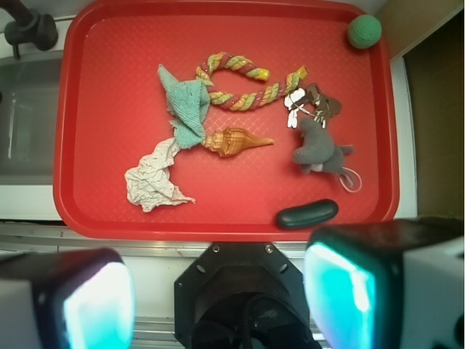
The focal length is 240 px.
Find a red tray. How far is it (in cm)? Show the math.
Pixel: (113, 116)
Endpoints: (57, 120), (394, 120)
Apparent span = 394 − 57 = 337 px
True span ≈ 41.3 cm
Distance = focal length × true span / apparent span = 240 × 41.3 / 337 = 29.4 cm
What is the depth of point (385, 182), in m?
0.288
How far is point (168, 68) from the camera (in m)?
0.293
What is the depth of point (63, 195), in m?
0.272
